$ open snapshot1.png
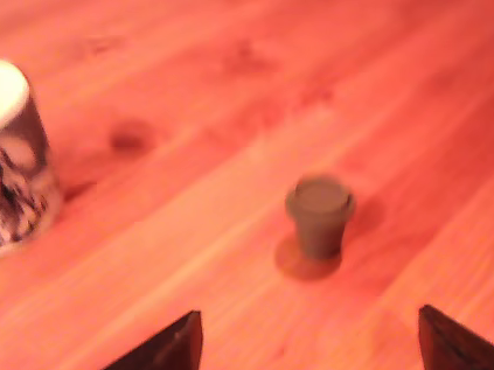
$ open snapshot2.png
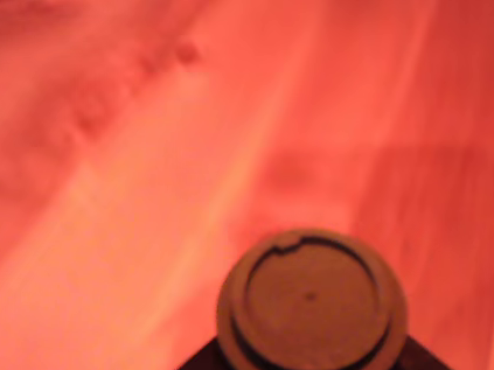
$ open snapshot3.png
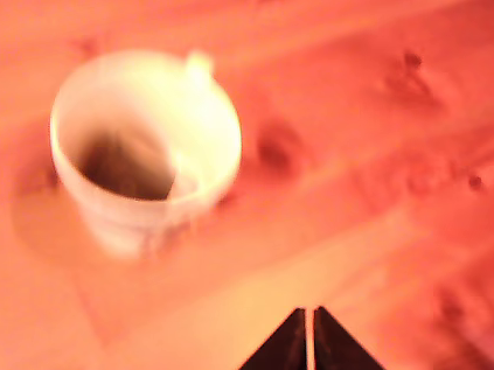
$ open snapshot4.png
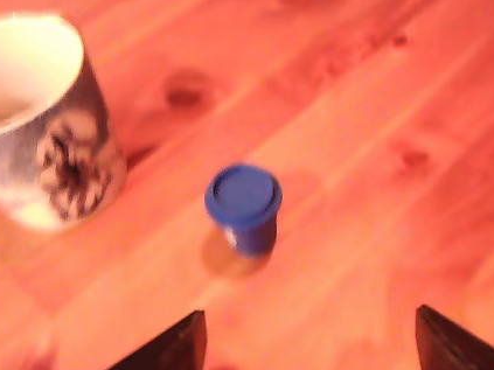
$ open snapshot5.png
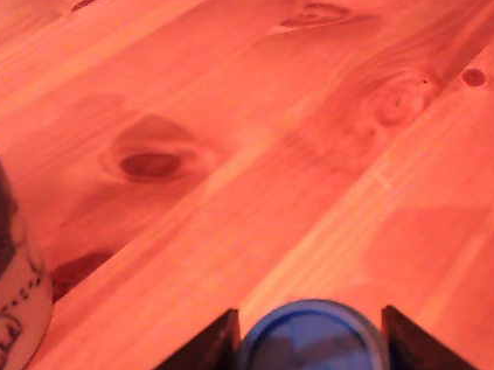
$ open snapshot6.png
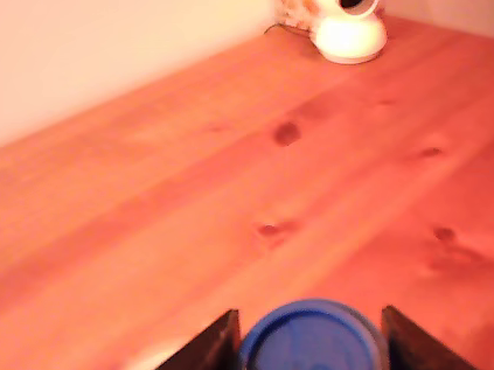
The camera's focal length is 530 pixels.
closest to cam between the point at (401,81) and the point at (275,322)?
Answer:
The point at (275,322), by the look of it.
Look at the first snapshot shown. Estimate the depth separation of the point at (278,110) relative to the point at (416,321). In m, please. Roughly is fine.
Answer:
About 0.14m.
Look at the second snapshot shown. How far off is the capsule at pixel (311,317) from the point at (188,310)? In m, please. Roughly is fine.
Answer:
Roughly 0.06m.
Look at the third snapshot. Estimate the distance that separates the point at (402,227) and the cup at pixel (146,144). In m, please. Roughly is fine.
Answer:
Roughly 0.17m in a straight line.
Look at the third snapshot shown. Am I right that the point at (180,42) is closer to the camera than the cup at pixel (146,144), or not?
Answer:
no
